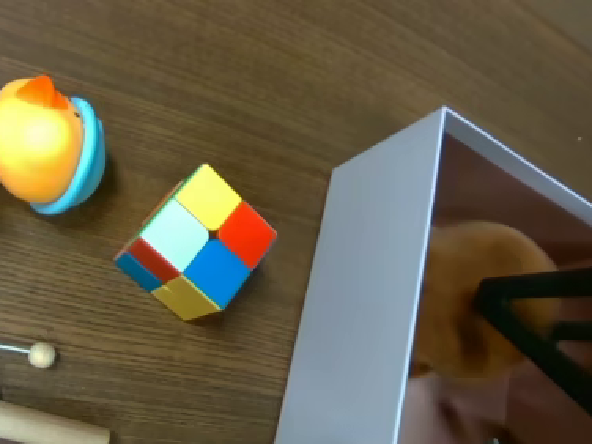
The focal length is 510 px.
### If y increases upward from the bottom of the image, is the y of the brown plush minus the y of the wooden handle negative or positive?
Positive

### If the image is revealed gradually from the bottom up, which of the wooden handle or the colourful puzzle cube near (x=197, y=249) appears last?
The colourful puzzle cube

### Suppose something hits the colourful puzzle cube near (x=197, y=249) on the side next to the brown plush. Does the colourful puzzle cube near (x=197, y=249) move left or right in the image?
Left

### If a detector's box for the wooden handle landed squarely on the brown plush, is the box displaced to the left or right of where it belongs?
Right

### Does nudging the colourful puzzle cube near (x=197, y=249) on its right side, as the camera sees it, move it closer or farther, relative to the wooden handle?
Closer

